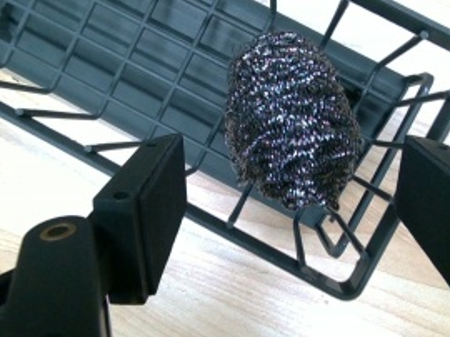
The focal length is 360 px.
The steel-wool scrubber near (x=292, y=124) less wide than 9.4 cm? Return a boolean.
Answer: True
